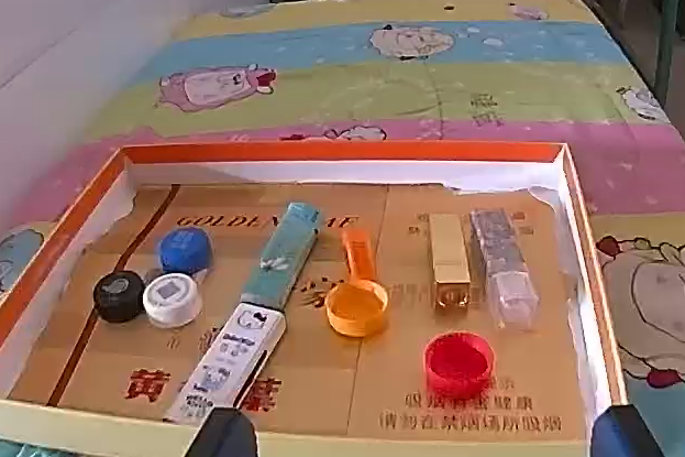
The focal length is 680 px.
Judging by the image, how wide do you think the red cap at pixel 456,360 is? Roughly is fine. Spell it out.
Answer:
Thirty-one millimetres.
